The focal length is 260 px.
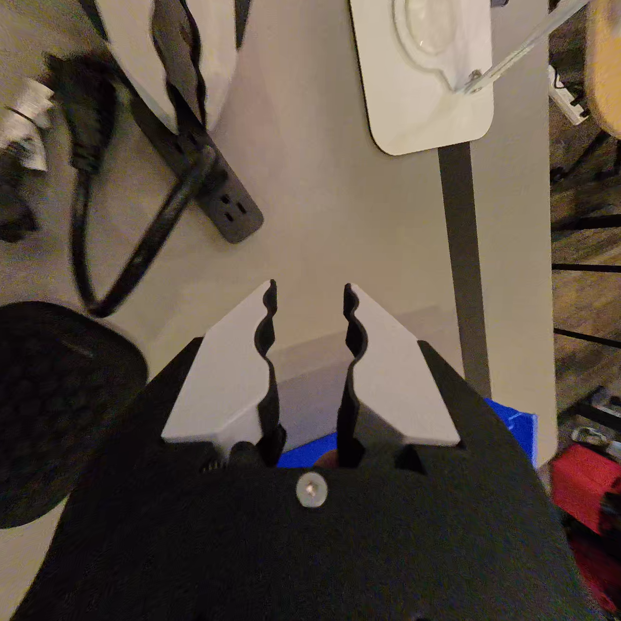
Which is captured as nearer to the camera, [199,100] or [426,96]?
[199,100]

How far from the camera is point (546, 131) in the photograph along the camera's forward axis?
0.341 metres

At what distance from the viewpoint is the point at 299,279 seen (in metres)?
0.272

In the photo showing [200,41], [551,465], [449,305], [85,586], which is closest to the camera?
[85,586]

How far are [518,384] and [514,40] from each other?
458 millimetres

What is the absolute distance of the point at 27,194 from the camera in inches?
7.54

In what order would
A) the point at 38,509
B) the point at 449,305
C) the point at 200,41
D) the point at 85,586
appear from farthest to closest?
the point at 449,305
the point at 38,509
the point at 200,41
the point at 85,586

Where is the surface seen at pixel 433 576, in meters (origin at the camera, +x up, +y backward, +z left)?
(-0.041, -0.040, -0.019)

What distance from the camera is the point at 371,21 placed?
0.241 m

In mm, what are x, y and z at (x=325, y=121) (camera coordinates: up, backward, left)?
(181, -250, -15)

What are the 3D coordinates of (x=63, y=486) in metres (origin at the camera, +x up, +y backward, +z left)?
(-0.147, -0.218, 0.206)

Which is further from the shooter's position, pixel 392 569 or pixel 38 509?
pixel 38 509

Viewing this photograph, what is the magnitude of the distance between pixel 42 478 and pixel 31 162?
9.56 inches

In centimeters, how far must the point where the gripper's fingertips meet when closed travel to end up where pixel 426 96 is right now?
27.1

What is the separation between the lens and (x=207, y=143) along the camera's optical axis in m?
0.200

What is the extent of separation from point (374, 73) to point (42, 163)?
0.950 feet

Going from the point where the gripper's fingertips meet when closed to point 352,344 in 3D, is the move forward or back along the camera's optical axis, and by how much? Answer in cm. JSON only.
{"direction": "back", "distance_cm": 4.3}

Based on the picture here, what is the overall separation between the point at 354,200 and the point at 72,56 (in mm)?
238

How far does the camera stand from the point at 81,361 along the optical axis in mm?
207

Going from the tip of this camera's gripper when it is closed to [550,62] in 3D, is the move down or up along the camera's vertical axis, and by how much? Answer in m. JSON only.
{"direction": "up", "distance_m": 1.142}

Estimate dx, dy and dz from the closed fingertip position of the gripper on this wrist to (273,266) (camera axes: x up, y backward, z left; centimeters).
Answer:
(2.9, -10.8, 3.8)

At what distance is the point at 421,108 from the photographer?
0.274 meters

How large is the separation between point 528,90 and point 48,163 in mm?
504

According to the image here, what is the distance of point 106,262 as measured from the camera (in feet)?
0.707

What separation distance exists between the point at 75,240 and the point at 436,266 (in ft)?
1.166

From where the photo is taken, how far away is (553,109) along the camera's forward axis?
4.242ft
